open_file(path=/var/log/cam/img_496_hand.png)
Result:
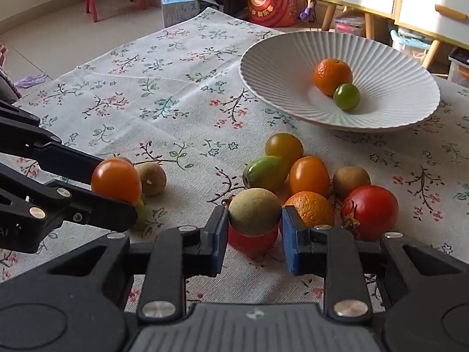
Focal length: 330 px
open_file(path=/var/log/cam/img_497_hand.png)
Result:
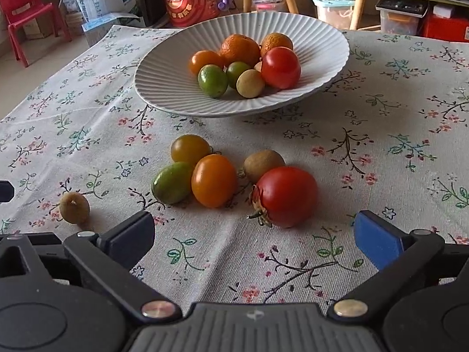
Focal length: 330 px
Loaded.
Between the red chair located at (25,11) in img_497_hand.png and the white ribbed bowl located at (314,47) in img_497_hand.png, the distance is 205.6 cm.
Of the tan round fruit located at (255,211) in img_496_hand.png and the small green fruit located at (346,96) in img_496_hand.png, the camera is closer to the tan round fruit.
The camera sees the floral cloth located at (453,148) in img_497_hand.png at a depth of 22.4 cm.
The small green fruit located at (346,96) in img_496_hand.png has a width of 2.7 cm.
